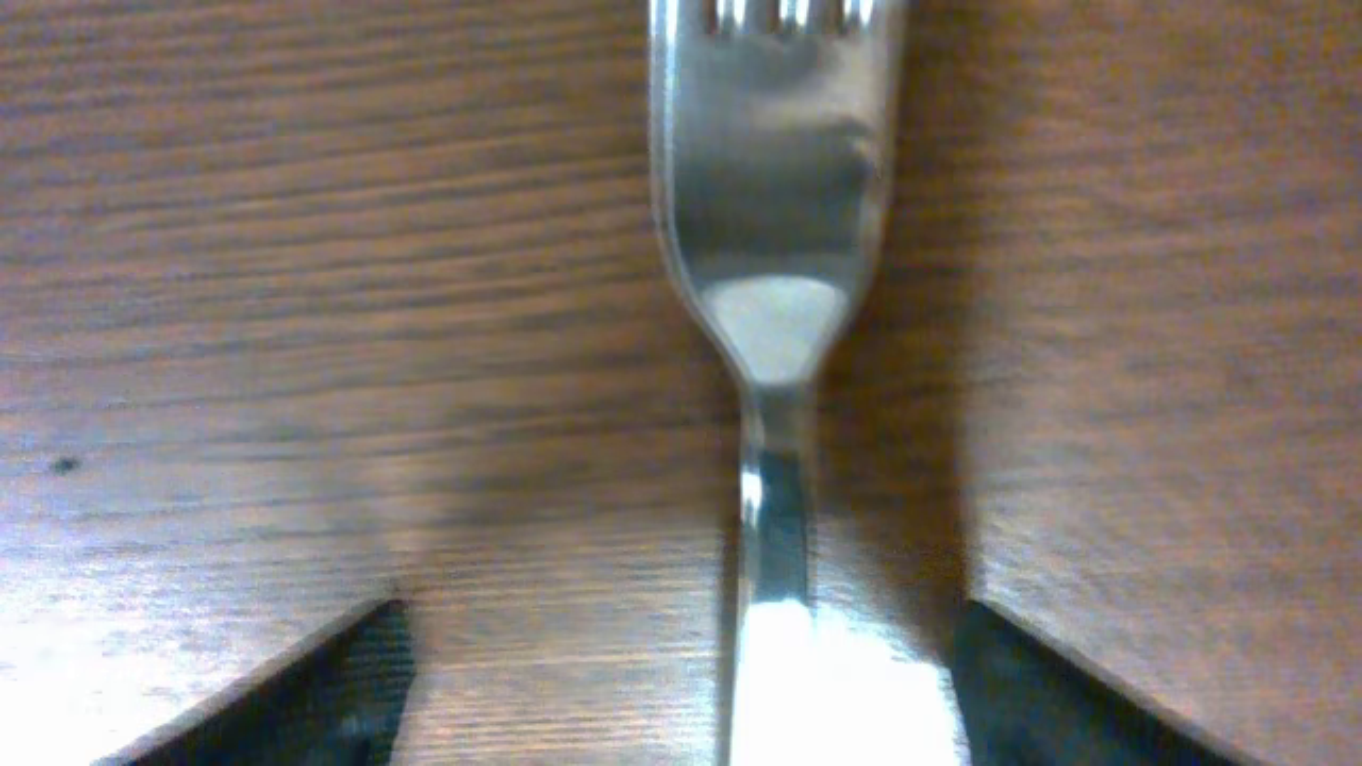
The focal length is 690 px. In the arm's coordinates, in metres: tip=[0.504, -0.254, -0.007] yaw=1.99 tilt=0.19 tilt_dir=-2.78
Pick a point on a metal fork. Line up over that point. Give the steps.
Metal fork: pixel (773, 67)
Going straight down, the gripper lands at: (673, 623)
Gap right in the image: about 0.010 m
Gap up in the image: about 0.071 m
Image right, in the arm's axes = (cos(yaw), sin(yaw)) = (cos(1.99), sin(1.99)) = (-0.407, 0.913)
Image up, in the arm's axes = (-sin(yaw), cos(yaw)) = (-0.913, -0.407)
Move = gap right * image right + gap up * image up = 0.010 * (-0.407, 0.913) + 0.071 * (-0.913, -0.407) = (-0.069, -0.020) m
New position = tip + move = (0.504, -0.254) + (-0.069, -0.020) = (0.435, -0.274) m
Length of the move = sqrt((-0.069)^2 + (-0.020)^2) = 0.072 m
Lined up before moving (within 0.02 m)? 0.072 >= 0.02, so no
